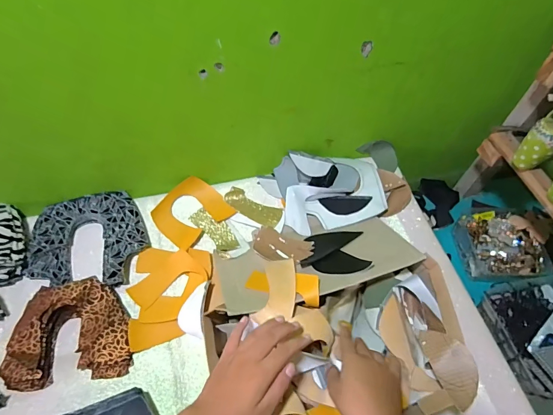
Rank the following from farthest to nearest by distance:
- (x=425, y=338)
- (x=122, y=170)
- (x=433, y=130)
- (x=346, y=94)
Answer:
(x=433, y=130) > (x=122, y=170) > (x=346, y=94) > (x=425, y=338)

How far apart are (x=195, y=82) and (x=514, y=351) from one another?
2.396ft

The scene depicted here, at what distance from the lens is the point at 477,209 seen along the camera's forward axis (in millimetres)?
849

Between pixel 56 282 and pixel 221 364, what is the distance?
36.6 centimetres

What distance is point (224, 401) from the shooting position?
358mm

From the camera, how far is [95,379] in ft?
1.707

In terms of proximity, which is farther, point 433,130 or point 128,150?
point 433,130

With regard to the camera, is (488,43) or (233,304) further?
(488,43)

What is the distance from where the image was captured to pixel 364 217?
674mm

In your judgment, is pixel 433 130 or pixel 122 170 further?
pixel 433 130

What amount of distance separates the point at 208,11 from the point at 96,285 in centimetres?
44.3

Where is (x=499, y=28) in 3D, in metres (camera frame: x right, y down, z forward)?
(0.410, -0.329, 0.643)

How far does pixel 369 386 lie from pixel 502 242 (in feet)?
1.755

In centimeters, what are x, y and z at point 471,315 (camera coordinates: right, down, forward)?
(32.7, 18.1, 58.6)

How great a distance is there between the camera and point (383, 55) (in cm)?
57.2

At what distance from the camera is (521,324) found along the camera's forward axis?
26.25 inches

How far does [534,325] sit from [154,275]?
0.711m

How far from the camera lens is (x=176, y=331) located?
57.3 centimetres

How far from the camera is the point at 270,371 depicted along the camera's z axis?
0.377m

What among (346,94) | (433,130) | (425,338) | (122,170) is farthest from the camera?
(433,130)

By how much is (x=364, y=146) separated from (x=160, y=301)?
20.12 inches

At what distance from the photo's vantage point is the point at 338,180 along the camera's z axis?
2.320ft

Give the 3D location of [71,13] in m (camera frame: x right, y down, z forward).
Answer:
(-0.256, -0.241, 0.435)
